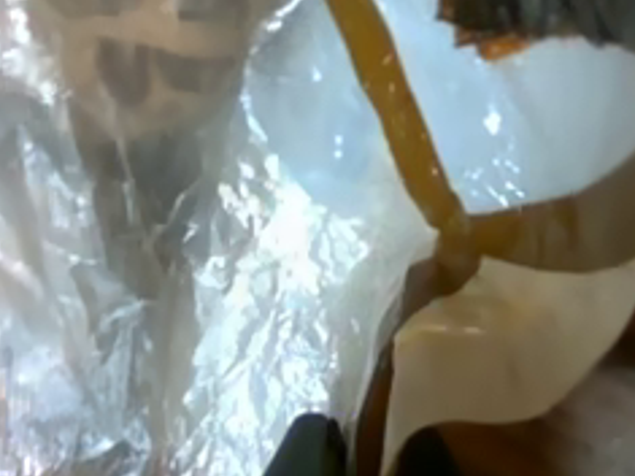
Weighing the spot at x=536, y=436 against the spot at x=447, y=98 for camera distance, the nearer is the spot at x=447, y=98.
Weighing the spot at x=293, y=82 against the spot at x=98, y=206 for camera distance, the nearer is the spot at x=293, y=82.
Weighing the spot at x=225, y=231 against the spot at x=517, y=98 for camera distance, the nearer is the spot at x=517, y=98.
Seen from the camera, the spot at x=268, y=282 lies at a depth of 10 cm.
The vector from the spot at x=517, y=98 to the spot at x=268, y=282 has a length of 4 cm.
